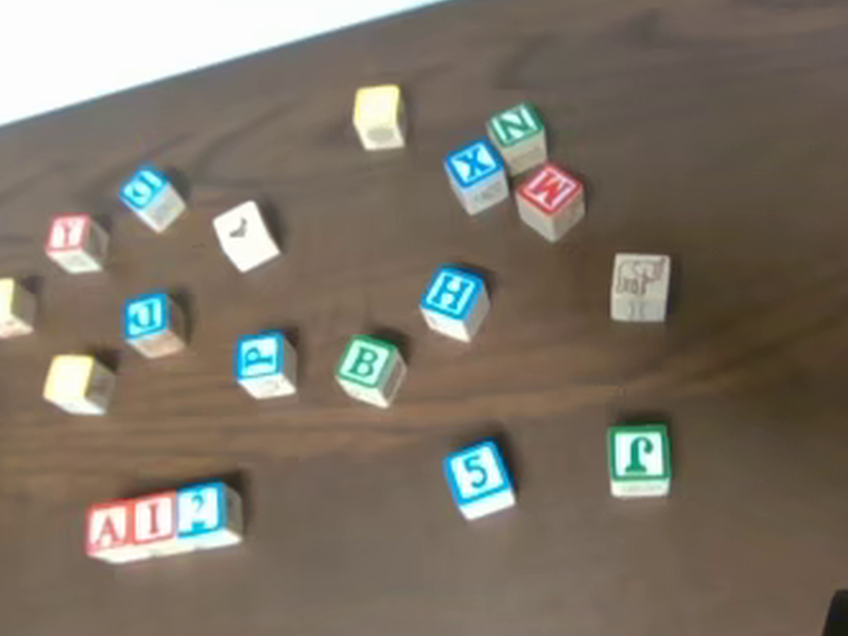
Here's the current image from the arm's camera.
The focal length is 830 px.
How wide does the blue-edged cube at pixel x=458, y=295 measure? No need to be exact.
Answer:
4 cm
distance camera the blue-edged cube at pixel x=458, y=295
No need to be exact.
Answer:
50 cm
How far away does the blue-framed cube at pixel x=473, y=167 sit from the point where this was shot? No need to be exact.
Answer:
53 cm
